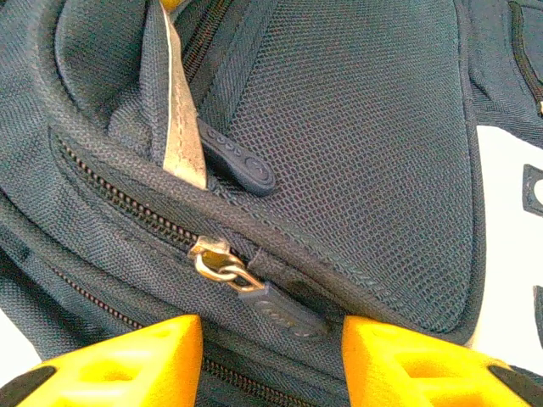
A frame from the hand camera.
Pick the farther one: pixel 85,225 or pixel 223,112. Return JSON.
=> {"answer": "pixel 223,112"}
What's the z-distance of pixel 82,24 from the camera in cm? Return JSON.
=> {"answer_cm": 7.5}
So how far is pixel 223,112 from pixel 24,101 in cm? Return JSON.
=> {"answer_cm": 5.4}
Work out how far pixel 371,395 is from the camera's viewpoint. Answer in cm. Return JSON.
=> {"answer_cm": 7.2}
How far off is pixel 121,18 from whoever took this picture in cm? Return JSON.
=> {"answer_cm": 8.2}
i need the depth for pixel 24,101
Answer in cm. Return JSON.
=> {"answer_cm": 8.8}
